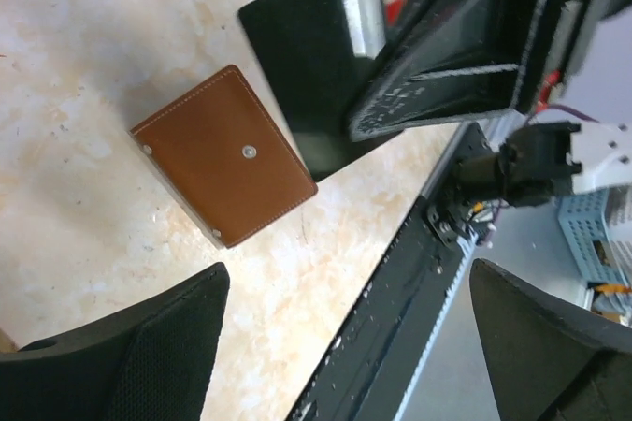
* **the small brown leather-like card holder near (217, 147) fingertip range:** 165 mm
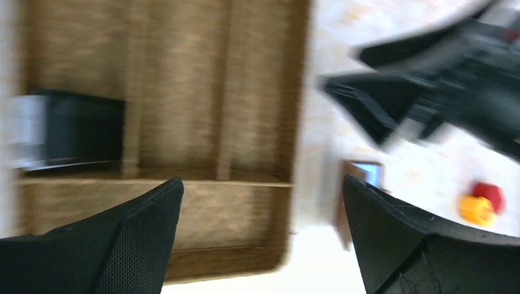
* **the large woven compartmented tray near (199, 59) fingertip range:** 206 mm
